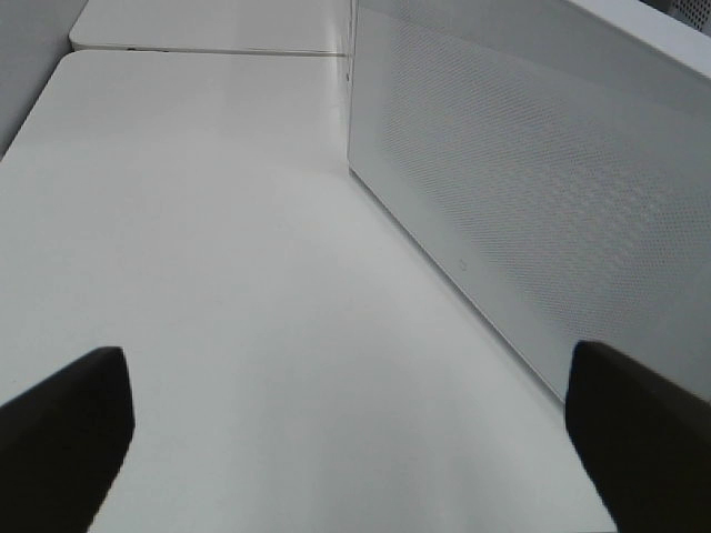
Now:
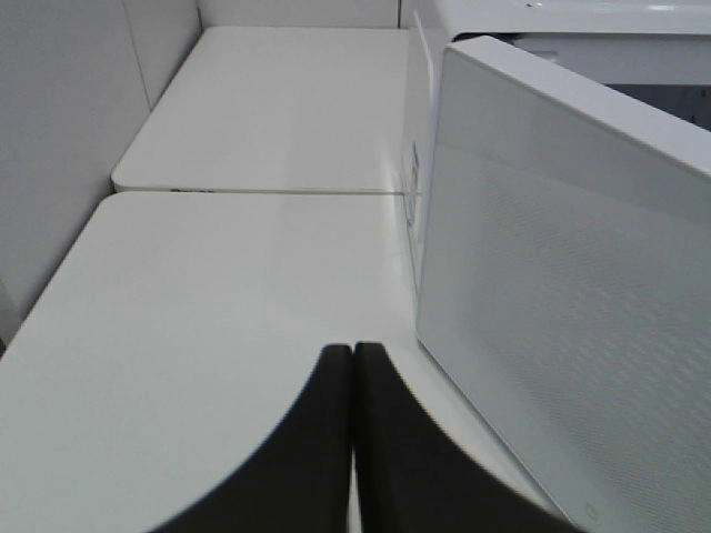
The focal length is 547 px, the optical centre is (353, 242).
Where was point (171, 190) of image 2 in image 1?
[127, 49]
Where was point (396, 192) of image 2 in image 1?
[338, 54]
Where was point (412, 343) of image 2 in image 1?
[346, 173]
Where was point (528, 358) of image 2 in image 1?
[424, 158]
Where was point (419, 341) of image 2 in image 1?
[350, 169]
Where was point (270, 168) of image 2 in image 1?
[221, 30]
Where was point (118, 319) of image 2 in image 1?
[90, 154]
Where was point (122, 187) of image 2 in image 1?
[80, 45]
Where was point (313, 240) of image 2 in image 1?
[262, 93]
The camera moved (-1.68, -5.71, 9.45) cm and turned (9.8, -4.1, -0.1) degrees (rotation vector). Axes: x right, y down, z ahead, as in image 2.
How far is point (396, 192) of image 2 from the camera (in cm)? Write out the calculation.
In image 1: (338, 54)
Lens distortion: small
Corrected for the turn = (338, 54) rotated by (-9.8, 4.1, 0.1) degrees = (377, 154)
Disparity in y = 154 - 192 = -38 px
Pixels from centre = 154 - 242 = -88 px
Depth = (focal length * move down - pixels from centre * move ahead) / disparity = (547 * (-5.71) - (-88) * 9.45) / (-38) = (-3123.37 - (-831.6)) / (-38) = -2291.77 / (-38) = 60.3 cm
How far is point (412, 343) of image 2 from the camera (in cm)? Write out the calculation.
In image 1: (346, 173)
Lens distortion: small
Corrected for the turn = (346, 173) rotated by (-9.8, 4.1, 0.1) degrees = (385, 267)
Disparity in y = 267 - 343 = -76 px
Pixels from centre = 267 - 242 = 25 px
Depth = (focal length * move down - pixels from centre * move ahead) / disparity = (547 * (-5.71) - 25 * 9.45) / (-76) = (-3123.37 - 236.25) / (-76) = -3359.62 / (-76) = 44.2 cm
